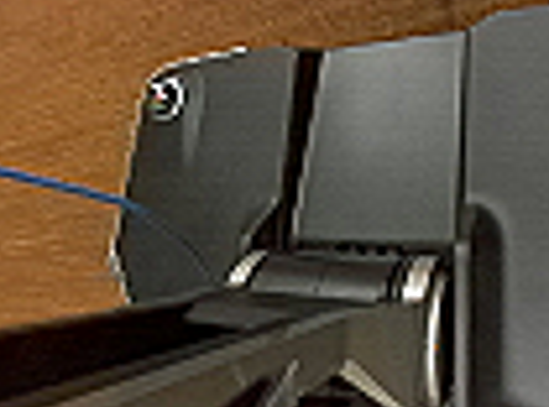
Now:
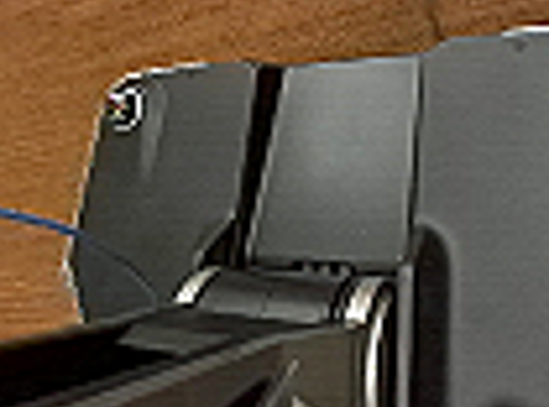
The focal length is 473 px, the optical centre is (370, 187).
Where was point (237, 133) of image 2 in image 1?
[279, 117]
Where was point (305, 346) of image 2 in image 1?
[371, 321]
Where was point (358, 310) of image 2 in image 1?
[415, 288]
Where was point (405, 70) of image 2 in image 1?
[447, 47]
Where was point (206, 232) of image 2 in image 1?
[252, 216]
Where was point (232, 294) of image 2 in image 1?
[284, 276]
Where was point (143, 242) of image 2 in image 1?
[189, 229]
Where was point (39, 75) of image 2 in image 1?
[75, 73]
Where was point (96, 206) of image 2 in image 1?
[139, 195]
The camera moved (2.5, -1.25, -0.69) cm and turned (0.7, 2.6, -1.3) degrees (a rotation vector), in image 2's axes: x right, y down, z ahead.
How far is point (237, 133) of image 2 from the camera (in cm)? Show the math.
Match in image 1: (279, 117)
Lens distortion: small
Without the rotation = (279, 117) rotated by (-0.7, -2.6, 1.3) degrees = (258, 120)
Disparity in x = 258 - 237 = 21 px
Pixels from centre = 258 - 370 = -112 px
Depth = (focal length * move right - pixels from centre * move ahead) / disparity = (473 * 2.5 - (-112) * (-0.69)) / 21 = (1182.5 - 77.28) / 21 = 1105.22 / 21 = 52.6 cm
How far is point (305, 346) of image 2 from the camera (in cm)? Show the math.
Match in image 1: (371, 321)
Lens distortion: small
Without the rotation = (371, 321) rotated by (-0.7, -2.6, 1.3) degrees = (346, 327)
Disparity in x = 346 - 305 = 41 px
Pixels from centre = 346 - 370 = -24 px
Depth = (focal length * move right - pixels from centre * move ahead) / disparity = (473 * 2.5 - (-24) * (-0.69)) / 41 = (1182.5 - 16.56) / 41 = 1165.94 / 41 = 28.4 cm
